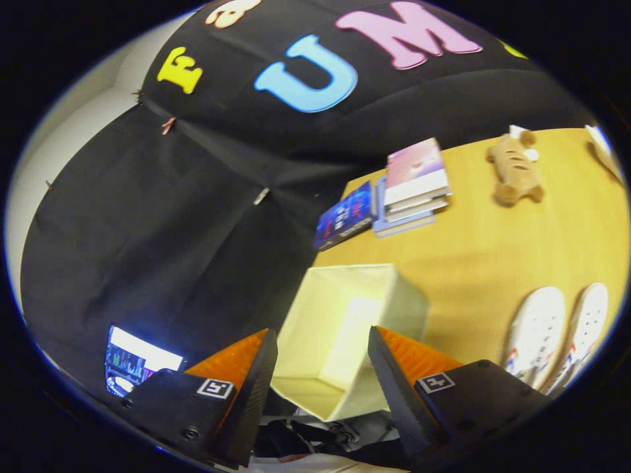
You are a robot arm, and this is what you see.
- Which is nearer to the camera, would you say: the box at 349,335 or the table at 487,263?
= table
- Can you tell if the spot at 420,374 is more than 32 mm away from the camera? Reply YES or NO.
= YES
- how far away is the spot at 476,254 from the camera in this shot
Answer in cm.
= 34.3
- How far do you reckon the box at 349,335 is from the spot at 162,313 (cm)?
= 85.4
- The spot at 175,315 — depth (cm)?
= 78.0
